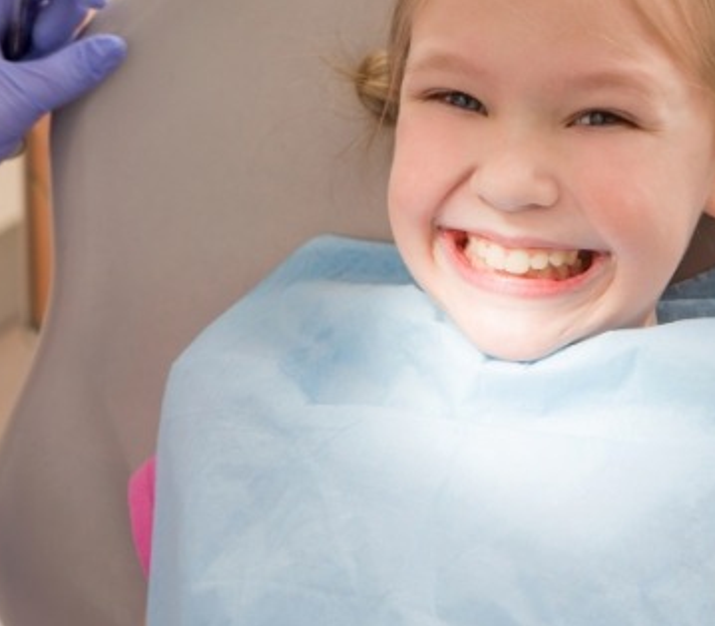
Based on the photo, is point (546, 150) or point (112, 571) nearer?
point (546, 150)

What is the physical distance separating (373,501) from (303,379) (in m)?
0.11

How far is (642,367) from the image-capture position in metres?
1.04

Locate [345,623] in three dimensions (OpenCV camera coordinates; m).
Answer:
(-0.01, 0.14, 1.00)

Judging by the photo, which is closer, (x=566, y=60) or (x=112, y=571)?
(x=566, y=60)

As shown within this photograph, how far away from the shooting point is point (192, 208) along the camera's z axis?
1.22 metres

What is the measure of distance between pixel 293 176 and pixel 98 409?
0.18m

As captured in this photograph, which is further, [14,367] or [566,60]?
[14,367]

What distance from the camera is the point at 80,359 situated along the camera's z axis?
1234mm

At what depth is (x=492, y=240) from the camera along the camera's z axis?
1.05m

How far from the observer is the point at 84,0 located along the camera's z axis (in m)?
1.24

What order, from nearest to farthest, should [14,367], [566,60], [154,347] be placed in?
1. [566,60]
2. [154,347]
3. [14,367]

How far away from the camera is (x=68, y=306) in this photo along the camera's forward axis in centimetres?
123

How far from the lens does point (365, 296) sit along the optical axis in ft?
3.69

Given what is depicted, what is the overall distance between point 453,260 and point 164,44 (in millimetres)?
246

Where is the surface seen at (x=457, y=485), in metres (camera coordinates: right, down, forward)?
(0.05, 0.08, 1.02)

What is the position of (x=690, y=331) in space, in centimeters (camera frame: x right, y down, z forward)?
(16, 1, 105)

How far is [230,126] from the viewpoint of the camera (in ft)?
3.96

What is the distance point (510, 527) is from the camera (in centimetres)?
100

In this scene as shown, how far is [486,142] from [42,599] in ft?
1.40

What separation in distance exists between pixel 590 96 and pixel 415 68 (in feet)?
0.32

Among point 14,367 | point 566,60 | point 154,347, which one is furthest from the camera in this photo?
point 14,367

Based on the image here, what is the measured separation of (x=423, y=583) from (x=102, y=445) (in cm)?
31
